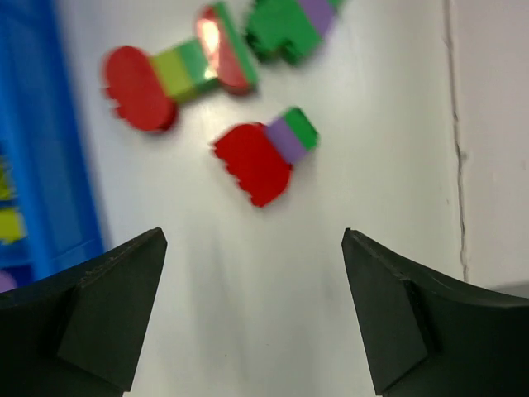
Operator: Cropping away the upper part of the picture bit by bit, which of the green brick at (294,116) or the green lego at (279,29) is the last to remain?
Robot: the green brick
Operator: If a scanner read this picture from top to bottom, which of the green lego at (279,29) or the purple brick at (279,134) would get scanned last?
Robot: the purple brick
